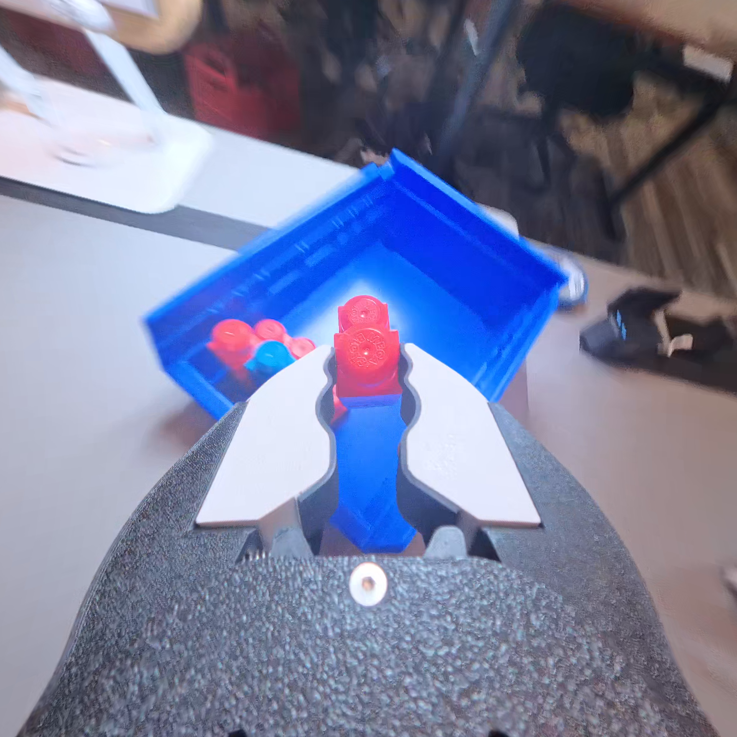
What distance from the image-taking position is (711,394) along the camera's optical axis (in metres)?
0.451

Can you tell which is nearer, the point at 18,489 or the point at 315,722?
the point at 315,722

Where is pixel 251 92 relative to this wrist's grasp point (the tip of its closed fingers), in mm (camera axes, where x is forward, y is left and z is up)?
(1117, 478, 1117)

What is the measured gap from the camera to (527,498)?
67 millimetres

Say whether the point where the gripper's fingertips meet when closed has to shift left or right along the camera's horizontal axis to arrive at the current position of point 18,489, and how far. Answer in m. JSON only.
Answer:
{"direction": "left", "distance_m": 0.263}

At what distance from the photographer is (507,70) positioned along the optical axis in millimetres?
1899

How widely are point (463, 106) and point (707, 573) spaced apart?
25.43 inches

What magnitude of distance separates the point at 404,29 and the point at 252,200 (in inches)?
105.27

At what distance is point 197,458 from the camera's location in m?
0.076

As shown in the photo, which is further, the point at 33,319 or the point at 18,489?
the point at 33,319

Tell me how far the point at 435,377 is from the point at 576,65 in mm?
2020

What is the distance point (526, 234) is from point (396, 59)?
4.885 feet

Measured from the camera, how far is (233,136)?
16.54 inches

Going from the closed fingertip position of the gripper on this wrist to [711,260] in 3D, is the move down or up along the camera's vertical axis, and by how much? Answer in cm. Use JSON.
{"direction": "up", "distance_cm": 62.1}

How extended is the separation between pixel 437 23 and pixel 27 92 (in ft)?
9.116

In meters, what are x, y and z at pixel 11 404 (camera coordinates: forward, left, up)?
(0.253, 0.292, -0.030)

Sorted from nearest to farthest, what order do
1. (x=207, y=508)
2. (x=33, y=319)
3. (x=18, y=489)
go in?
(x=207, y=508) → (x=18, y=489) → (x=33, y=319)

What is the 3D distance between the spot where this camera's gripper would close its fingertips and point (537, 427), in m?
0.314

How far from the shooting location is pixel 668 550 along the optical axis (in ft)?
1.134

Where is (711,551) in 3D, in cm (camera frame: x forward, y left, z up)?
(35.7, -39.6, -21.0)

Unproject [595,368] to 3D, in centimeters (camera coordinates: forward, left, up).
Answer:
(42.5, -31.3, 0.0)

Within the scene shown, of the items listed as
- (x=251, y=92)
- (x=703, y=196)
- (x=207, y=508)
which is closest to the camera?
(x=207, y=508)

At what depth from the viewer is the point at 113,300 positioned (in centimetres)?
30.2

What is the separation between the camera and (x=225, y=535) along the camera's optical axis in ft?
0.199

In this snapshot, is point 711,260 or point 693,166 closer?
point 711,260

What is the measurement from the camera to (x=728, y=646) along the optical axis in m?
0.321

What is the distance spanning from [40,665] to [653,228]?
2.694m
